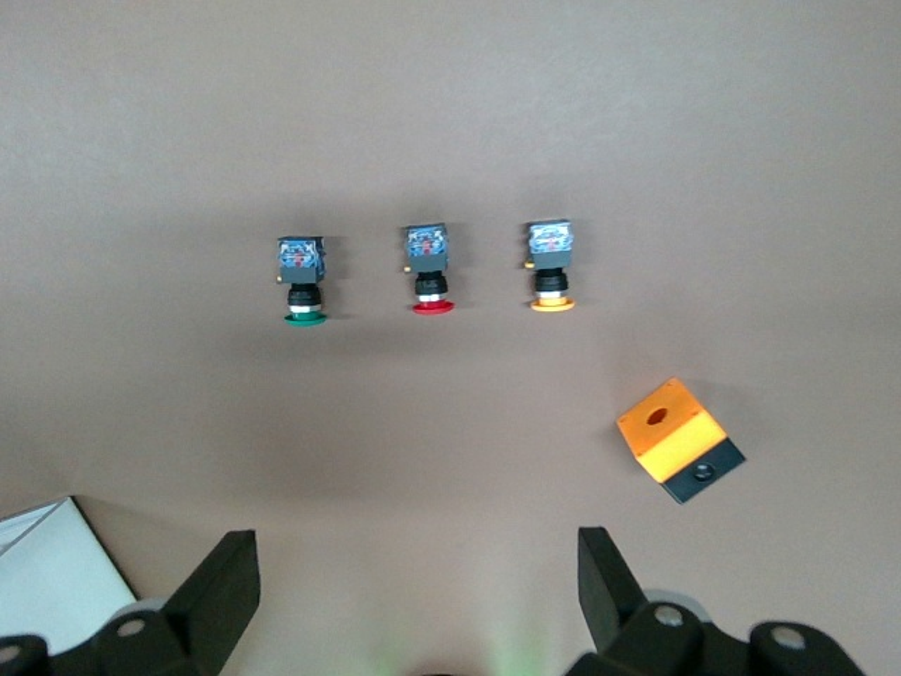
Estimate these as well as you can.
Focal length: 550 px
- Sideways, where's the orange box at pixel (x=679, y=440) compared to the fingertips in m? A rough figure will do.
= 0.21 to the right
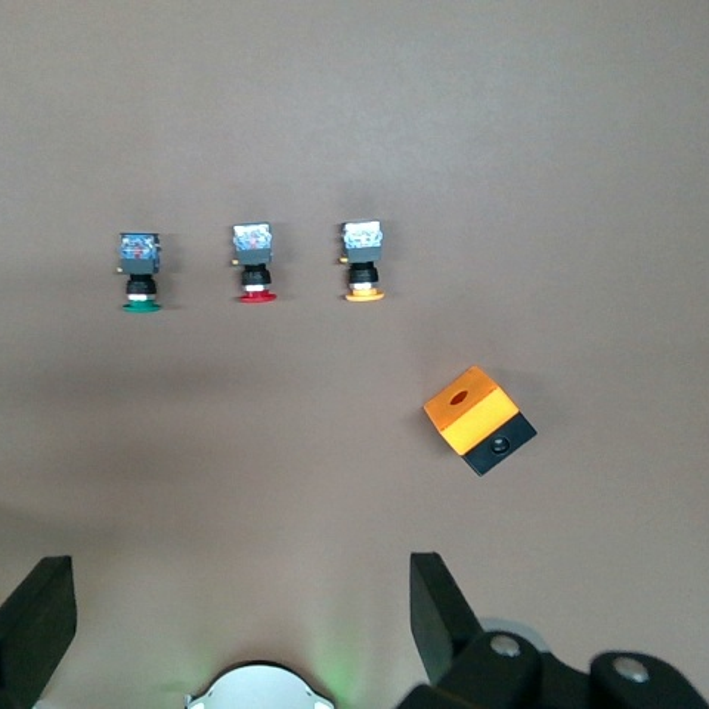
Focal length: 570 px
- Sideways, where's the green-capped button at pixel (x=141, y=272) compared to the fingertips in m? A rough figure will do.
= 0.12 to the left
